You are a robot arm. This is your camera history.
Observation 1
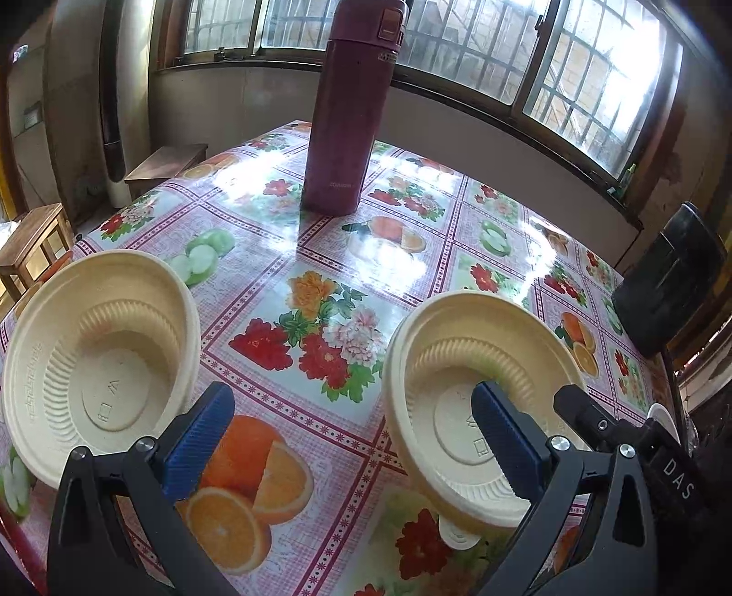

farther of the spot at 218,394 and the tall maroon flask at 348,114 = the tall maroon flask at 348,114
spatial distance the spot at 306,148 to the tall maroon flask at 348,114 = 20.6 cm
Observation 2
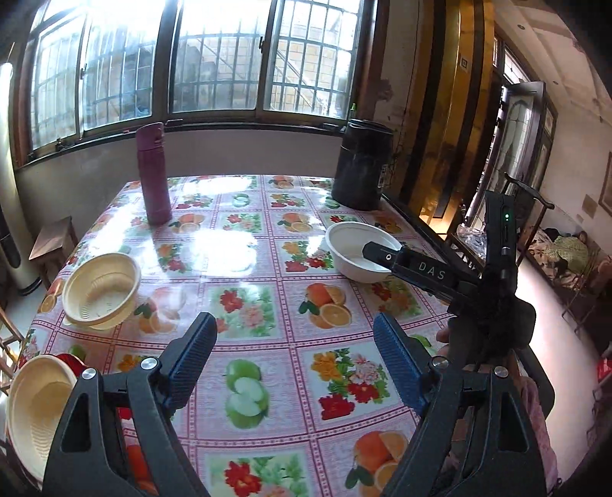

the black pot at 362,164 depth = 57.4 cm
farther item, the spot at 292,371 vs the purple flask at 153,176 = the purple flask at 153,176
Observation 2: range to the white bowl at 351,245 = 45.7 cm
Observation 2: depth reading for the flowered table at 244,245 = 44.2 cm
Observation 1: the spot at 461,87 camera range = 85.4 cm
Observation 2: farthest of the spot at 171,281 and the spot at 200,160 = the spot at 200,160
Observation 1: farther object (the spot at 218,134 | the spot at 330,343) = the spot at 218,134
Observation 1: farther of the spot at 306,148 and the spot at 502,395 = the spot at 306,148
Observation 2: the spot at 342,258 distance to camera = 35.7 cm
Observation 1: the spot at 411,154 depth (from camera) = 44.9 cm
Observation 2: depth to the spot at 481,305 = 12.3 cm
